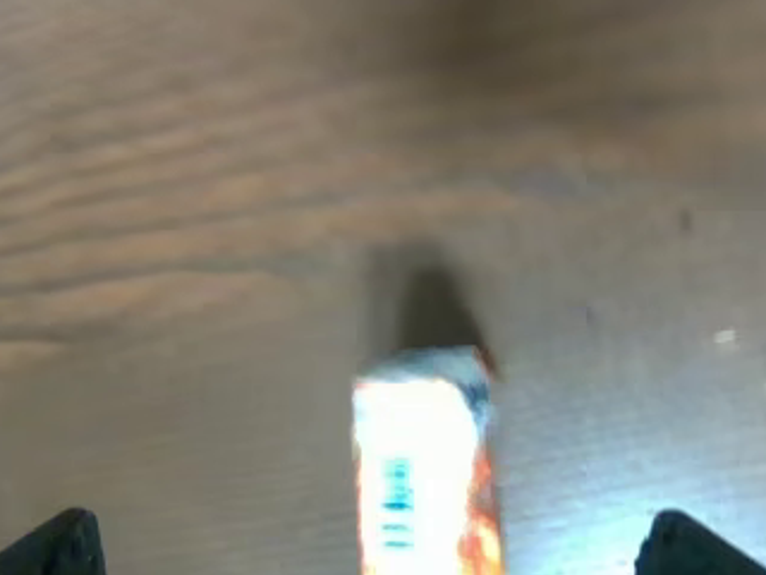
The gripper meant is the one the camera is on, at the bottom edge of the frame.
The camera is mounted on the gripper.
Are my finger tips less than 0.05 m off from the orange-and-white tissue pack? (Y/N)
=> N.
